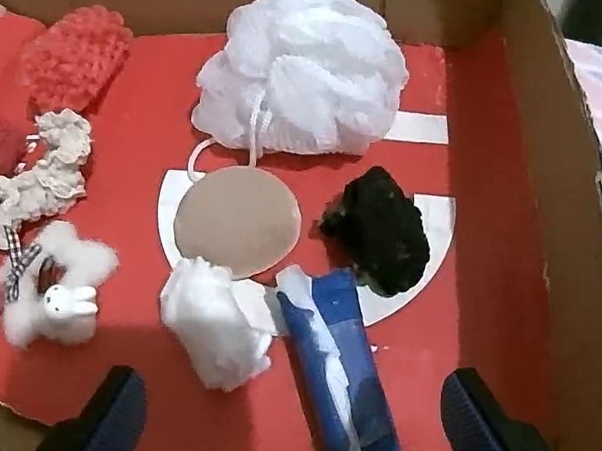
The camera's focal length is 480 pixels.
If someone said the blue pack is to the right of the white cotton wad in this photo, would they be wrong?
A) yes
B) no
B) no
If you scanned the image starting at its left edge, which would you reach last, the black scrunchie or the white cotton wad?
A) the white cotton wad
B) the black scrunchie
B) the black scrunchie
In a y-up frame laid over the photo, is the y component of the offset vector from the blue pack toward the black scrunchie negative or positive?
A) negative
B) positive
B) positive
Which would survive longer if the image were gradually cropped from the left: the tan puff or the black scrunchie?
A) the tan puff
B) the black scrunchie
B) the black scrunchie
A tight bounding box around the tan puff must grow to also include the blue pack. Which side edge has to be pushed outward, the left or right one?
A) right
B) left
A) right
